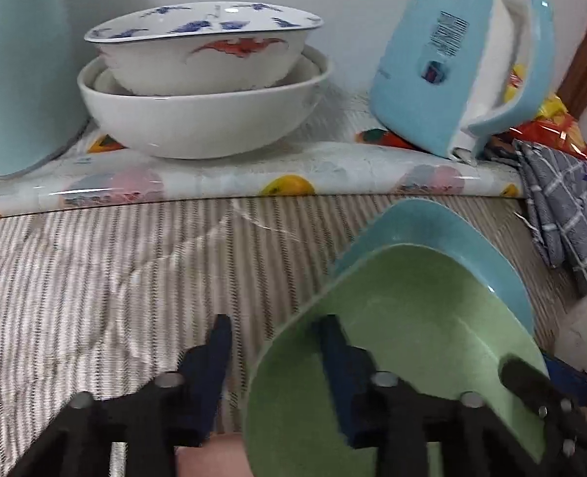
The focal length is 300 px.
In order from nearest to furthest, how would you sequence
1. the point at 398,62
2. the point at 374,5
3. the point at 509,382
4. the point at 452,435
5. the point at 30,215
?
the point at 452,435
the point at 509,382
the point at 30,215
the point at 398,62
the point at 374,5

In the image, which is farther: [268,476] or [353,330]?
[353,330]

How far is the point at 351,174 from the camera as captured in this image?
209 millimetres

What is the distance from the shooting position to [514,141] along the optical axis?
0.838 ft

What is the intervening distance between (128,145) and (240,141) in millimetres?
76

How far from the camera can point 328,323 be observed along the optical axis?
0.361 feet

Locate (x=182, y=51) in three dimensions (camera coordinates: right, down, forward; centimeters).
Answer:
(-5.7, -10.0, 13.0)

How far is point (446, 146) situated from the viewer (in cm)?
25.6

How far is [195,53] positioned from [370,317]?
0.16 meters

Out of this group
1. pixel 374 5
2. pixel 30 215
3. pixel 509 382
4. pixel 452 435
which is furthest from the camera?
pixel 374 5

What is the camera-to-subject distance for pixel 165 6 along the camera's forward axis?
0.21 m

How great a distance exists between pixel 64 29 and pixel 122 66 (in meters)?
0.11

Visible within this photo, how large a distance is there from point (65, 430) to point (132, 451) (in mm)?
22

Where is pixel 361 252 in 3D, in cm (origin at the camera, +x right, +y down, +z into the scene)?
(3.9, 0.8, 17.0)

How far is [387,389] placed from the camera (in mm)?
73

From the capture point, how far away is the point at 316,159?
0.693ft

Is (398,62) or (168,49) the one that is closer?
(168,49)

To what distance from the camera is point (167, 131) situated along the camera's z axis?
0.501 feet

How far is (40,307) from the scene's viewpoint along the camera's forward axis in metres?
0.13

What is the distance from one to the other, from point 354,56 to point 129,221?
0.32 metres

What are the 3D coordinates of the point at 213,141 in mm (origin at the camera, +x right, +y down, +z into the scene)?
(-47, -58, 168)

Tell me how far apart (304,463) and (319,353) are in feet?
0.15

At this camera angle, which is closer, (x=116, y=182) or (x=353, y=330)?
(x=353, y=330)
